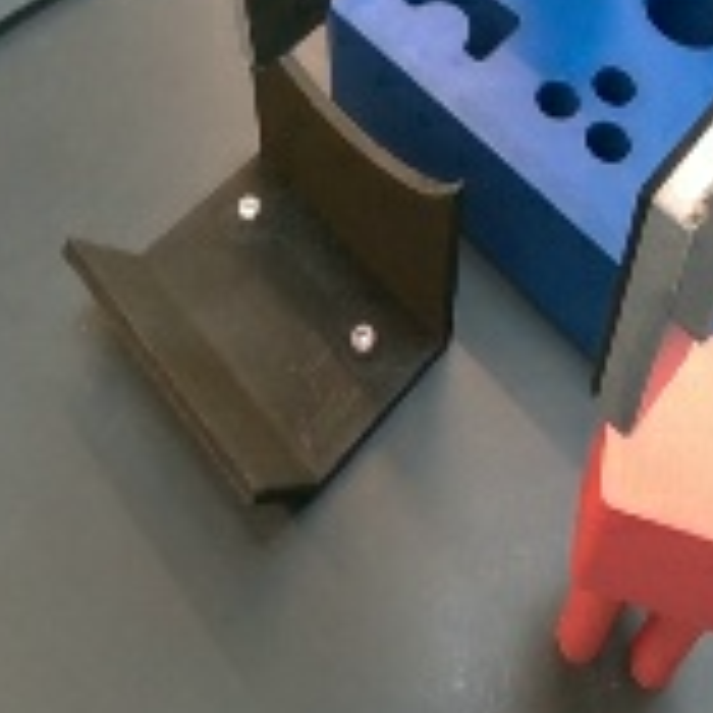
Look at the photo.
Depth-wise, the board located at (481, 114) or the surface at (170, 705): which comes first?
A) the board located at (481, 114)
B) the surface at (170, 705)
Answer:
B
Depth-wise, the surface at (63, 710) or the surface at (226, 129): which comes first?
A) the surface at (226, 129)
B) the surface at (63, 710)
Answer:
B
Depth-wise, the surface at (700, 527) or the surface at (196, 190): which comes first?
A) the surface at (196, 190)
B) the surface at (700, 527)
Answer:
B
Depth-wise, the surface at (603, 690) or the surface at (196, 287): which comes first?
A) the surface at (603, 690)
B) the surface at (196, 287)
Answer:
A
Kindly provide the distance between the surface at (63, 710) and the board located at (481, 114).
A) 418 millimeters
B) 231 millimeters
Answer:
B
